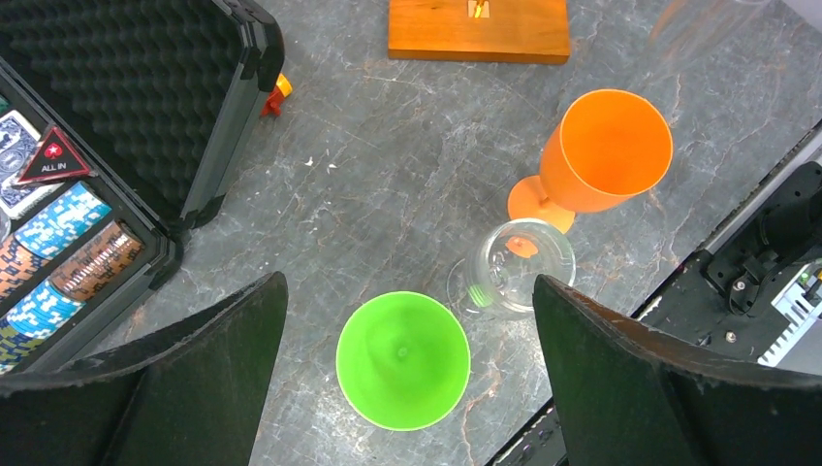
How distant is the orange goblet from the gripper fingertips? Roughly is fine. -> 27 centimeters
